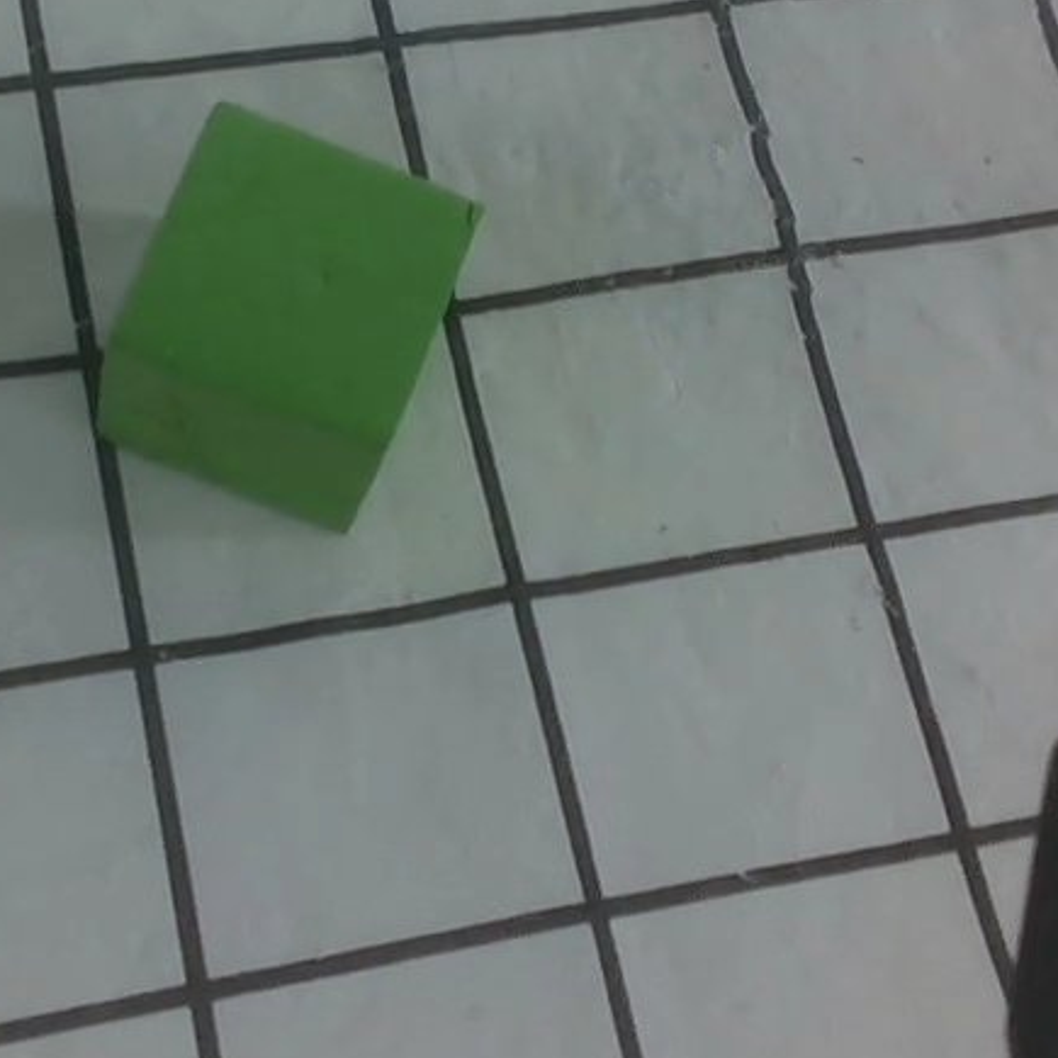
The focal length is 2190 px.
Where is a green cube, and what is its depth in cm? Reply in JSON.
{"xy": [290, 319], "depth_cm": 25.1}
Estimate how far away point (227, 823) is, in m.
0.265
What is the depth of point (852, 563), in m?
0.288
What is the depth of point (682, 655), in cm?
28.0
